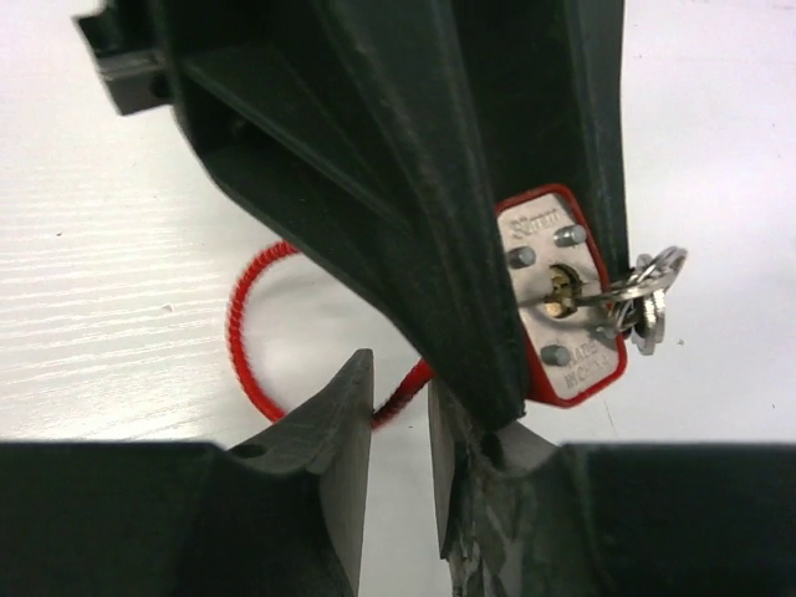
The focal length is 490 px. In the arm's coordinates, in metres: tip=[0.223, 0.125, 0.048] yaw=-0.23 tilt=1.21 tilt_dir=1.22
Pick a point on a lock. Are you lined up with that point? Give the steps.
Lock: pixel (566, 312)
Going straight down, the gripper lands at: (400, 364)
Offset right in the picture ≈ 0.002 m
Offset up in the picture ≈ -0.006 m (measured parallel to the ground, though from here the point appears above the landing spot)
Picture right, in the arm's axes = (cos(yaw), sin(yaw)) = (cos(-0.23), sin(-0.23)) = (0.974, -0.228)
Picture up, in the arm's axes = (-sin(yaw), cos(yaw)) = (0.228, 0.974)
Move = offset right * picture right + offset up * picture up = 0.002 * (0.974, -0.228) + (-0.006) * (0.228, 0.974) = (0.001, -0.006) m
Goal = tip + move = (0.223, 0.125) + (0.001, -0.006) = (0.224, 0.119) m
Length of the move = sqrt(0.001^2 + (-0.006)^2) = 0.006 m
Lined up (within 0.02 m)? 0.006 < 0.02, so yes
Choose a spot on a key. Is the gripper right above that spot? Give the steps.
Key: pixel (622, 300)
Going straight down, the gripper lands at: (400, 364)
Offset right in the picture ≈ 0.008 m
Offset up in the picture ≈ -0.005 m (measured parallel to the ground, though from here the point appears above the landing spot)
Picture right, in the arm's axes = (cos(yaw), sin(yaw)) = (cos(-0.23), sin(-0.23)) = (0.974, -0.228)
Picture up, in the arm's axes = (-sin(yaw), cos(yaw)) = (0.228, 0.974)
Move = offset right * picture right + offset up * picture up = 0.008 * (0.974, -0.228) + (-0.005) * (0.228, 0.974) = (0.007, -0.007) m
Goal = tip + move = (0.223, 0.125) + (0.007, -0.007) = (0.230, 0.118) m
Length of the move = sqrt(0.007^2 + (-0.007)^2) = 0.010 m
Lined up (within 0.02 m)? 0.010 < 0.02, so yes
